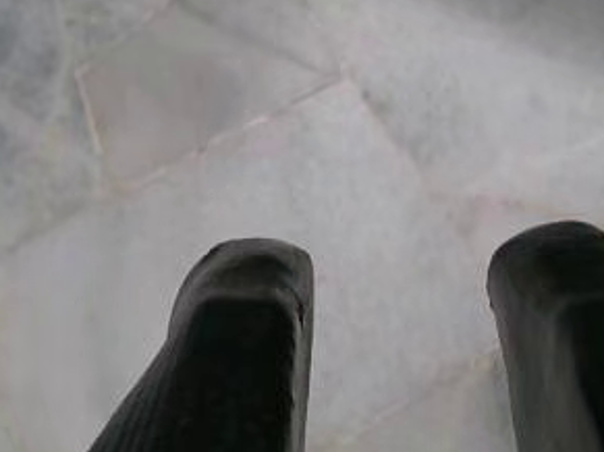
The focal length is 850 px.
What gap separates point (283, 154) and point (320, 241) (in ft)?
0.244

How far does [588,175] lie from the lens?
618 mm

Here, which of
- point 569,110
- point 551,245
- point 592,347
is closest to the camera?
point 592,347

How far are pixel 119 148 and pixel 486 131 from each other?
0.291 m

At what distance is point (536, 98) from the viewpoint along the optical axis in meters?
0.627

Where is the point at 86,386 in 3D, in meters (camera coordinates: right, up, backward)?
(-0.172, -0.129, -0.682)

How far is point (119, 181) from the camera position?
0.682m

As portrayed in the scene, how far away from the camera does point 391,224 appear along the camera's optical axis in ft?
2.114

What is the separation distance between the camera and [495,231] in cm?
63.0

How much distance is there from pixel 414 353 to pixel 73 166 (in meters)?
0.310

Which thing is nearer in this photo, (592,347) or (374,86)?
(592,347)

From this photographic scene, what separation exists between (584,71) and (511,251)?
1.864 feet

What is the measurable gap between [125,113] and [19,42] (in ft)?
0.359

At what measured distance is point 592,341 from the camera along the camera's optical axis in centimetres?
6.9

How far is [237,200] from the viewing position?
0.665m

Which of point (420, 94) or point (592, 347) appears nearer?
point (592, 347)

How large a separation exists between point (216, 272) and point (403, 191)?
566 millimetres

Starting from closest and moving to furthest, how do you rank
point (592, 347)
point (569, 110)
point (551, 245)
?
1. point (592, 347)
2. point (551, 245)
3. point (569, 110)

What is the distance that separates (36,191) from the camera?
694 millimetres

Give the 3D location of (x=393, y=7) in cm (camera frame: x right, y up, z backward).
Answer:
(7.1, 17.0, -65.0)

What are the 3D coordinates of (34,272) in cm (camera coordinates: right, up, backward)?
(-21.6, -3.8, -69.2)

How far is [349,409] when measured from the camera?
64.5cm
